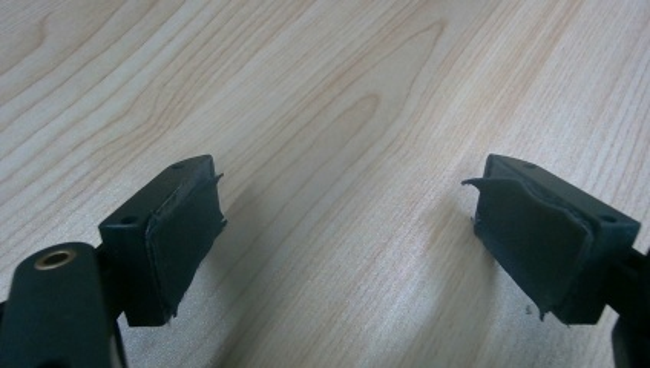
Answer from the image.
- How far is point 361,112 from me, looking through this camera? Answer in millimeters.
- 123 millimetres
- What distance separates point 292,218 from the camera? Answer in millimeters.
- 109 millimetres
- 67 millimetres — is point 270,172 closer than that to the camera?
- No
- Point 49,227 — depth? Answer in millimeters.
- 109 millimetres
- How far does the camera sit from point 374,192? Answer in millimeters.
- 112 millimetres
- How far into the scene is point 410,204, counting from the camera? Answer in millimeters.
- 110 millimetres
